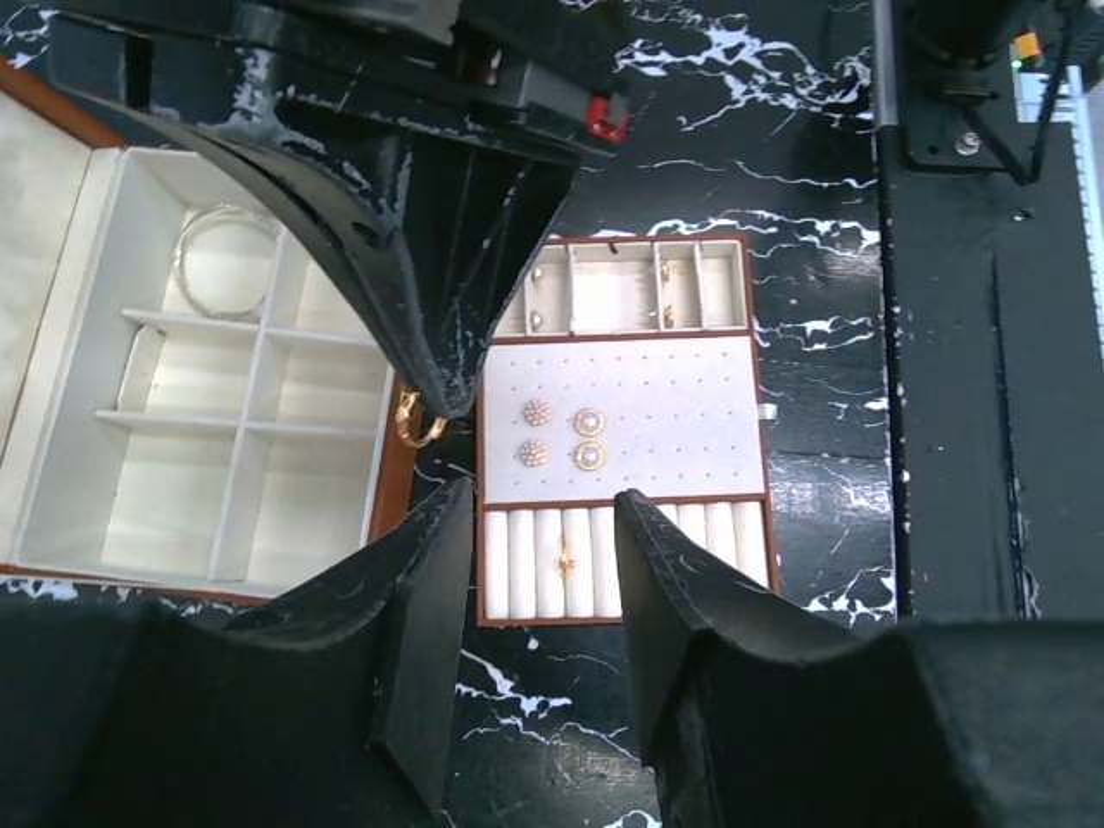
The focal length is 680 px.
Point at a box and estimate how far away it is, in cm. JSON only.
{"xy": [623, 370], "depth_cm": 37.0}
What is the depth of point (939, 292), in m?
0.399
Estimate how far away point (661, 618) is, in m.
0.087
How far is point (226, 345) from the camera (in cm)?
39.3
